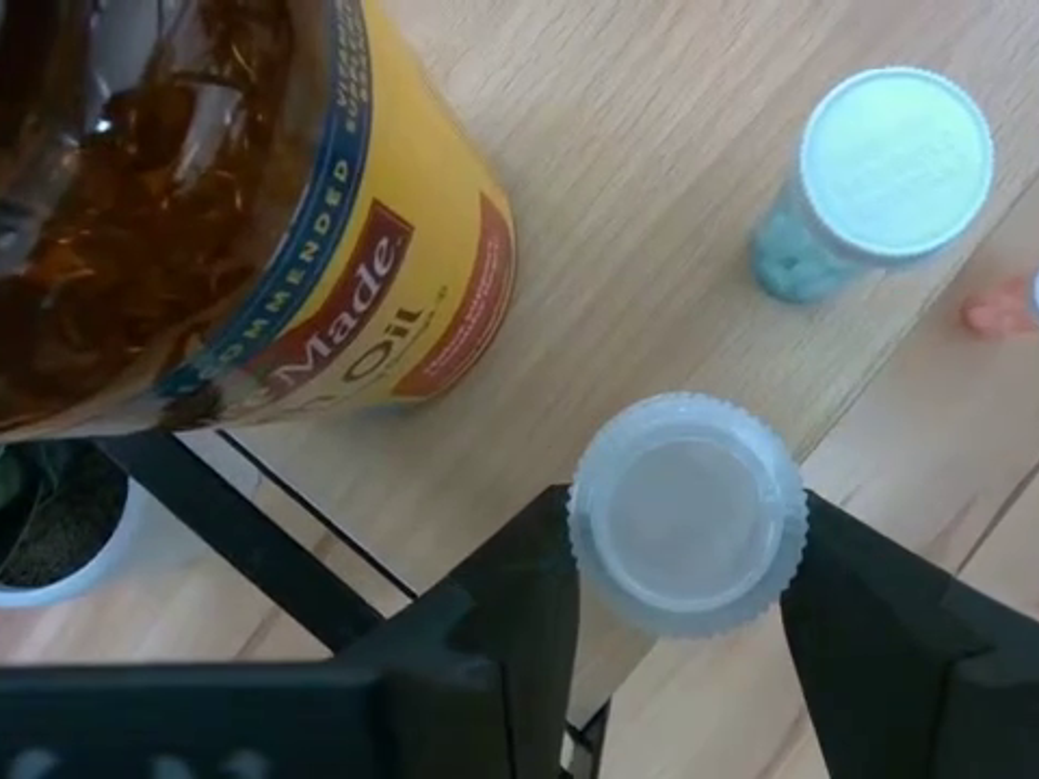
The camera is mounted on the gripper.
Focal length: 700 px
In the real scene, the yellow label at pixel (418, 213) and the white cap at pixel (687, 513) are separated by 5.3 cm, point to point.
The breadth of the white cap is about 3.0 cm.
